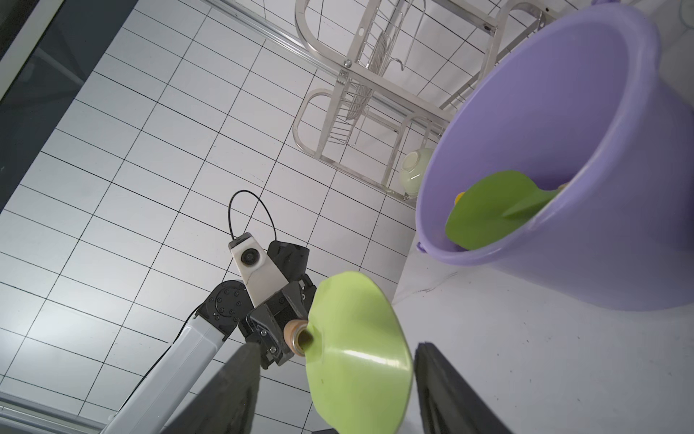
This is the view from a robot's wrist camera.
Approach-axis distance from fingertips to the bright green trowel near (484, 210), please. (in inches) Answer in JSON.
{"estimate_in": 5.2}
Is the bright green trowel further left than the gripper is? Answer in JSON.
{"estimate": false}
